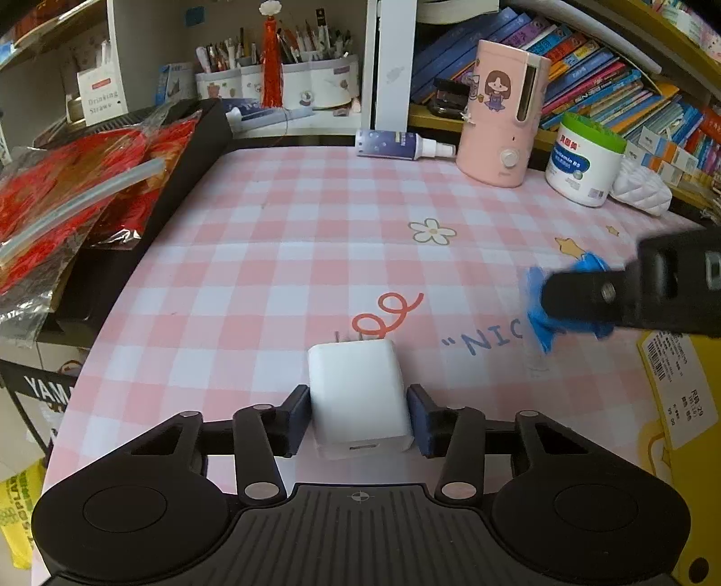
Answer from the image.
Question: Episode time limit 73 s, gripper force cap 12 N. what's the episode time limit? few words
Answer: 73 s

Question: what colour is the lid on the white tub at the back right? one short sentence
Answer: The lid is green.

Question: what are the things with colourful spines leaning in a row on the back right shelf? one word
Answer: Books

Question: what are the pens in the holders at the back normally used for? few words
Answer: Writing and drawing

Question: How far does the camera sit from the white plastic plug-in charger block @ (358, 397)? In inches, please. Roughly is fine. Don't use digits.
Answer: Six inches.

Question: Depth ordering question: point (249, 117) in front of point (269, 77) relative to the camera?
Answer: No.

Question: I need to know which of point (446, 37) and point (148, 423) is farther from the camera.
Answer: Point (446, 37).

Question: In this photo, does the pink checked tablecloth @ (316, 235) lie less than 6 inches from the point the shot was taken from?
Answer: No.

